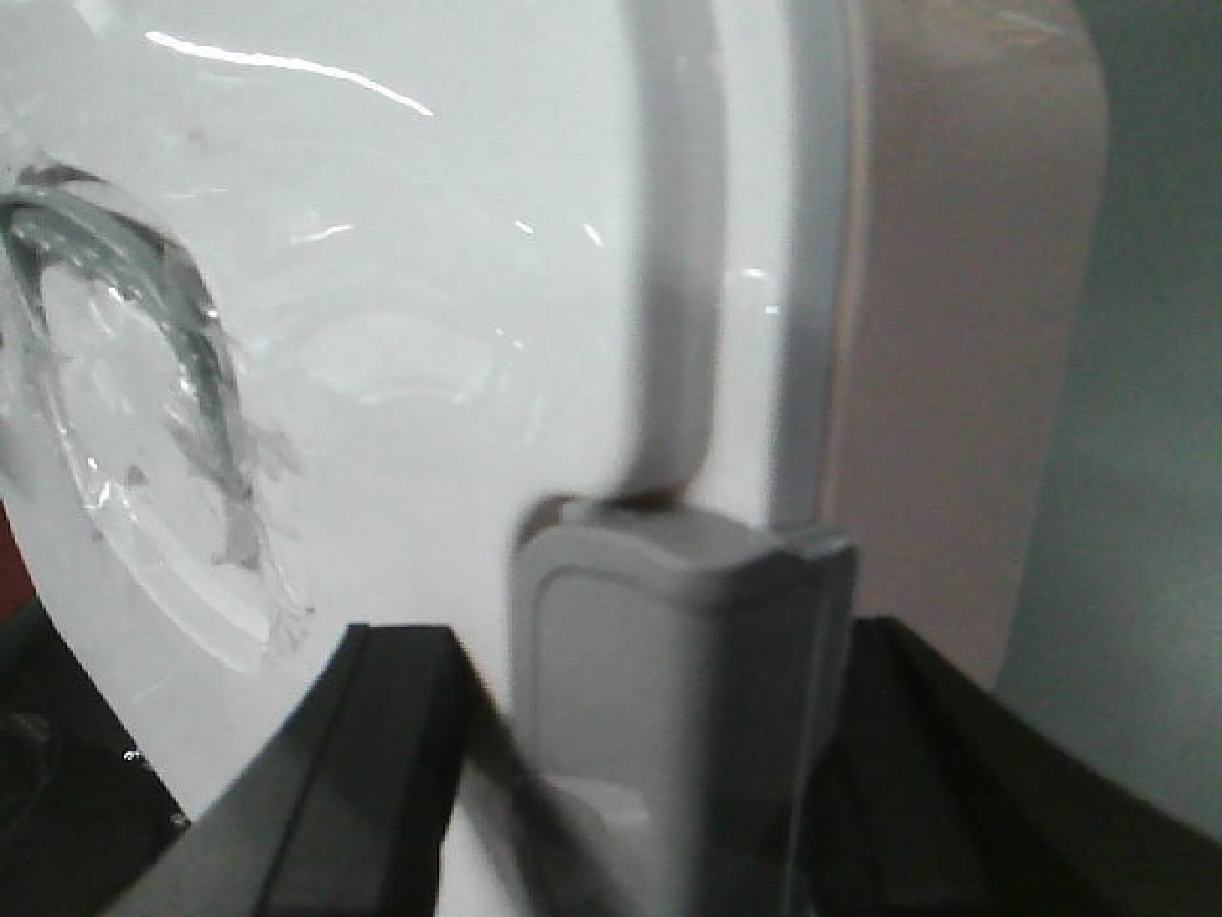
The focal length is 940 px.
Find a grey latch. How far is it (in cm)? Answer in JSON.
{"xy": [680, 635], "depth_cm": 7.8}
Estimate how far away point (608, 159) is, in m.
0.081
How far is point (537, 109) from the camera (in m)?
0.084
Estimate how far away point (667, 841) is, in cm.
8.9
